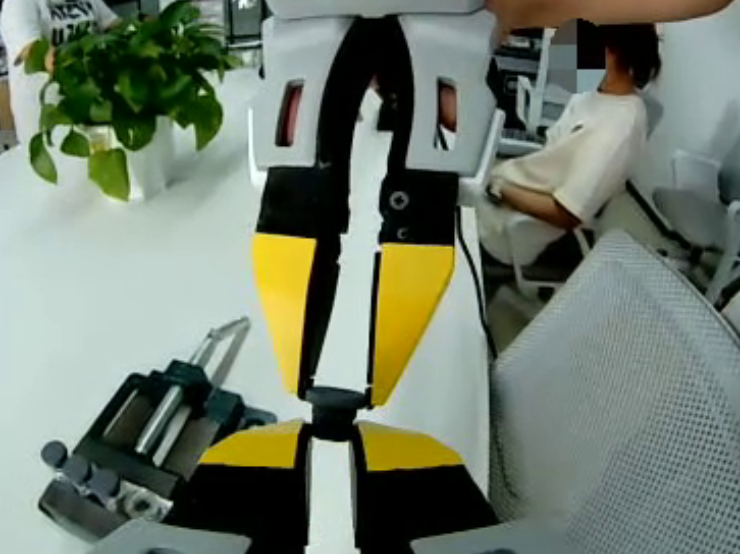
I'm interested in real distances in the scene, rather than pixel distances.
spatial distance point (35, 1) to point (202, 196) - 46.1 inches
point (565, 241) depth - 49.3 inches
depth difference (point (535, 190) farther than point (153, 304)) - 21.6 inches
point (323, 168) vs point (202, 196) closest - point (323, 168)
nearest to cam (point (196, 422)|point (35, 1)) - point (196, 422)
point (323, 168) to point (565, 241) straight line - 50.7 inches
